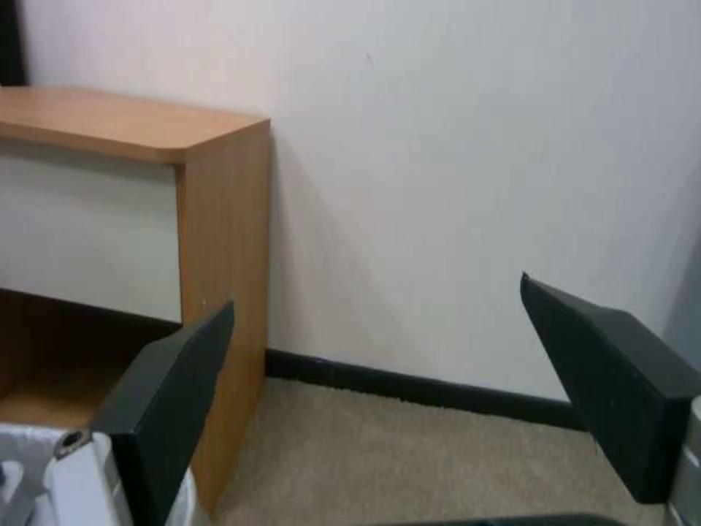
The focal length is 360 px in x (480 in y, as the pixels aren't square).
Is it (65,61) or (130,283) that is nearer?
(130,283)

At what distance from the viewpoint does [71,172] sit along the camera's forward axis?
39.4 centimetres

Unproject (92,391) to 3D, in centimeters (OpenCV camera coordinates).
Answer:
(-46.9, 17.3, 64.0)

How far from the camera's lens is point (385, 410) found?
32.19 inches

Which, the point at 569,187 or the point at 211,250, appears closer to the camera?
the point at 211,250

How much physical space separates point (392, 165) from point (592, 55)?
14.89 inches

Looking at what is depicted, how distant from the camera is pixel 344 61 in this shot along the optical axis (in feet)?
2.17

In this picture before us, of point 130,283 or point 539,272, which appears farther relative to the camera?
point 539,272

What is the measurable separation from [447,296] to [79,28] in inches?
33.10

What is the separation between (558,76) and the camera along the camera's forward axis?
0.64 m

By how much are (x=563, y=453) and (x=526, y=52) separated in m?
0.64

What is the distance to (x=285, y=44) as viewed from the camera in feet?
2.17

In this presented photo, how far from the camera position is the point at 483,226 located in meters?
0.72

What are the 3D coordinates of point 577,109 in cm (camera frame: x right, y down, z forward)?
(41.9, -21.4, 64.7)

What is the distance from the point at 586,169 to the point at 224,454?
773mm

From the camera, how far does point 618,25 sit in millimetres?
606

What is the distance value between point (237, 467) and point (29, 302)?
434 mm

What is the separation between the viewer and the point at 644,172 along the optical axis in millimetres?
665

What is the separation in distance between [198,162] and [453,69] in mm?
470

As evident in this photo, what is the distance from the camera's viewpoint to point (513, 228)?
2.354 ft

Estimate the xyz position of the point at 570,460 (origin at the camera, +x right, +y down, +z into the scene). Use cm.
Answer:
(48.3, 32.2, 77.0)
